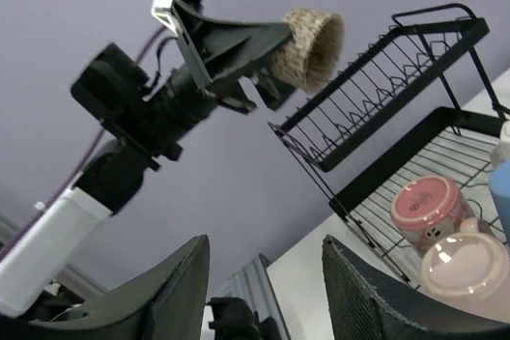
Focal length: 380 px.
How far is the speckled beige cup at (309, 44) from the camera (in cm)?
31.7
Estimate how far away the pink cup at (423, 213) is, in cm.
42.2
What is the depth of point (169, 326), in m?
0.09
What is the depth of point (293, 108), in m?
0.74
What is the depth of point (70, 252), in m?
0.42
